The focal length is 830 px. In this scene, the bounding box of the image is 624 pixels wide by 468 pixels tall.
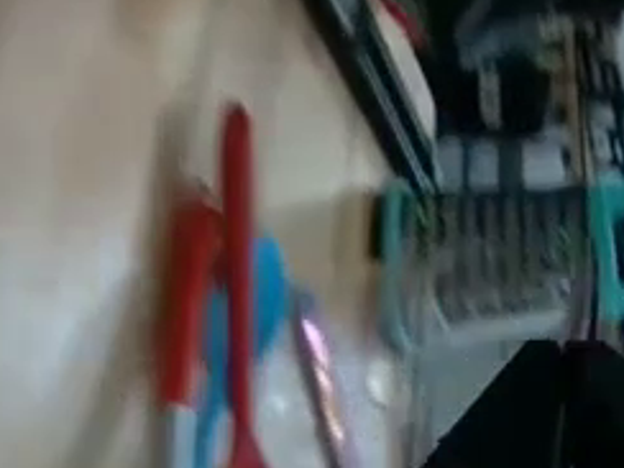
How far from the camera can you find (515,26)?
40.6 centimetres

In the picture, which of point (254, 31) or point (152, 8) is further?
point (254, 31)

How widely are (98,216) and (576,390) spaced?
0.329 meters

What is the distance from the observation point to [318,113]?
0.655 metres

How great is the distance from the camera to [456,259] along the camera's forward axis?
0.711 m

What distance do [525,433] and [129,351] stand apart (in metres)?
0.344

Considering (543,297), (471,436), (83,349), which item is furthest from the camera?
(543,297)

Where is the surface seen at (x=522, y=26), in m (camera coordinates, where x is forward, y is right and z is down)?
(0.409, 0.106, -0.105)

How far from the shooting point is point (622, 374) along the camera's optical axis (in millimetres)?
87

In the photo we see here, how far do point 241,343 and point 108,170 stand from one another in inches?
4.23

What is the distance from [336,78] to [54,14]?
13.59 inches

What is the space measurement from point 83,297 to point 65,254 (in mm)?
20

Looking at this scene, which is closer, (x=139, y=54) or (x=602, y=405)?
(x=602, y=405)

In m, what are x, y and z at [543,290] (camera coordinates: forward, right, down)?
(0.680, 0.194, 0.047)

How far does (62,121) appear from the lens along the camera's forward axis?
0.379m

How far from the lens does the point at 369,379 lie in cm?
69.3

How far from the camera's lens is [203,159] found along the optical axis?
0.484 metres

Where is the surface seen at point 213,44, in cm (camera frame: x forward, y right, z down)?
(50.9, -5.4, -11.0)

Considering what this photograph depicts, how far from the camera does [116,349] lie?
39.3 centimetres

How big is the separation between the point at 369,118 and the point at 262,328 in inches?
13.32

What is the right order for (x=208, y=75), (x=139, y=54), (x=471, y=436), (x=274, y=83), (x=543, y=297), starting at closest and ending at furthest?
(x=471, y=436) < (x=139, y=54) < (x=208, y=75) < (x=274, y=83) < (x=543, y=297)

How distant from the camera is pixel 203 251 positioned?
44.0cm
